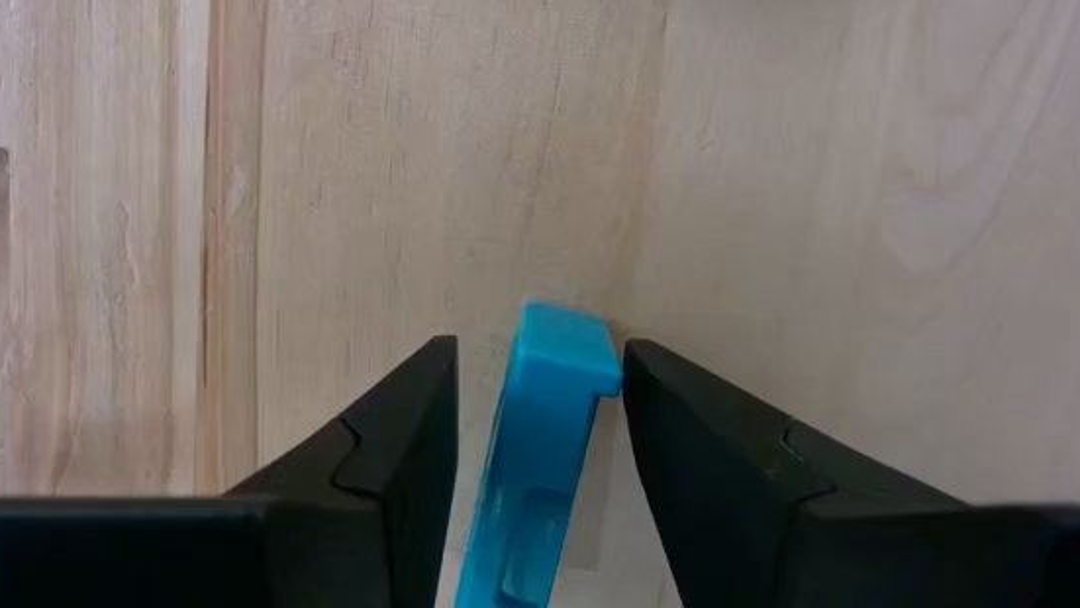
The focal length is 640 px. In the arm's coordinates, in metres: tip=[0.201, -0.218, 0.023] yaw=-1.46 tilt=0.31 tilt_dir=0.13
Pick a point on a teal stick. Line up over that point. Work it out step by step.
Teal stick: pixel (538, 432)
Spot straight below the gripper: (537, 371)
Gap right in the picture: about -0.002 m
Gap up in the picture: about -0.005 m
Picture right, in the arm's axes = (cos(yaw), sin(yaw)) = (cos(-1.46), sin(-1.46)) = (0.111, -0.994)
Picture up, in the arm's axes = (-sin(yaw), cos(yaw)) = (0.994, 0.111)
Move = gap right * picture right + gap up * picture up = -0.002 * (0.111, -0.994) + (-0.005) * (0.994, 0.111) = (-0.005, 0.001) m
Goal = tip + move = (0.201, -0.218) + (-0.005, 0.001) = (0.196, -0.217) m
Distance to move = sqrt((-0.005)^2 + 0.001^2) = 0.005 m
Lined up already (within 0.02 m)? 0.005 < 0.02, so yes
